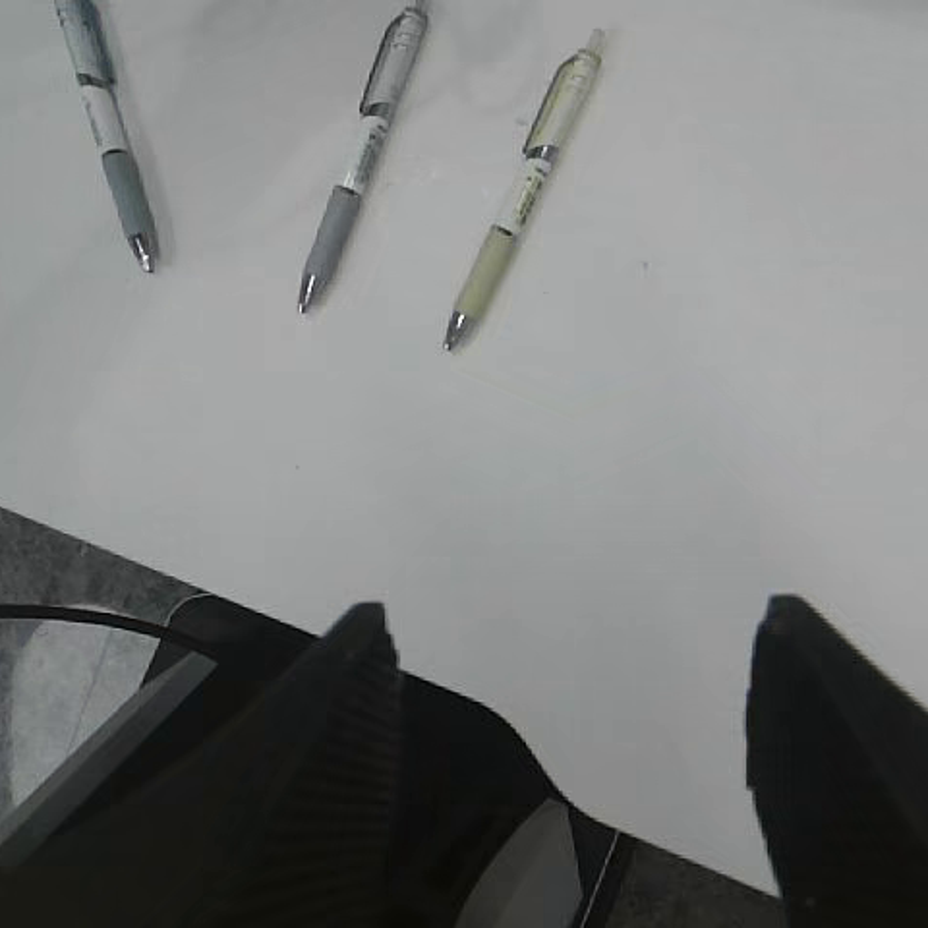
What movement along the gripper's own three axes takes its tips to the grey pen at [401, 43]?

left by 65 mm / up by 54 mm / forward by 342 mm

